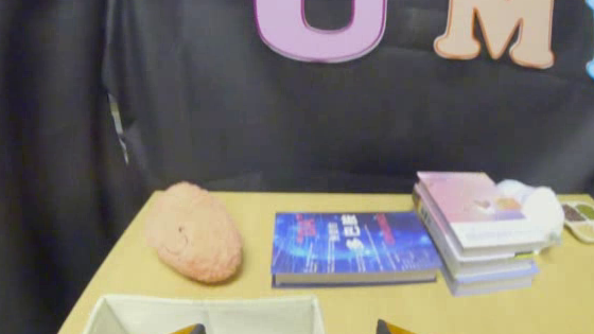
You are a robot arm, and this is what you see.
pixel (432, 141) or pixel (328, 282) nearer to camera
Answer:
pixel (328, 282)
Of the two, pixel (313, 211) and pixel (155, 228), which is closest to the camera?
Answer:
pixel (155, 228)
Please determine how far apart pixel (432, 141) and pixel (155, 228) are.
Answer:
632 mm
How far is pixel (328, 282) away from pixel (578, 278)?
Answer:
471 mm
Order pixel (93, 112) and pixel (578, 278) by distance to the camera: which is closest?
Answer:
pixel (578, 278)
